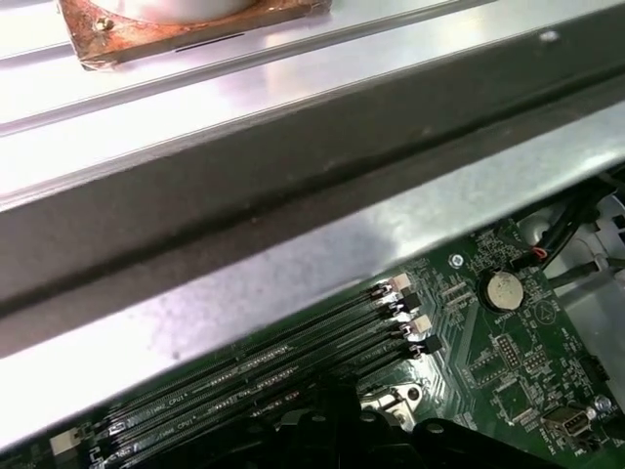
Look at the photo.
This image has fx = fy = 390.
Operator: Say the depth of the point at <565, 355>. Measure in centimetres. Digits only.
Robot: 19.9
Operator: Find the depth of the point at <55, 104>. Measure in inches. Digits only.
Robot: 8.2
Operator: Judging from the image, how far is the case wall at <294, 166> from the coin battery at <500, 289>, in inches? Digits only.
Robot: 7.4
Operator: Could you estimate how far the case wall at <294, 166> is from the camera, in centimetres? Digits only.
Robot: 3.8
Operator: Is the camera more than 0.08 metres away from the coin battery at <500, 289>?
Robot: Yes.
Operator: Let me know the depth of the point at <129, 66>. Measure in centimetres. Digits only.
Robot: 22.3
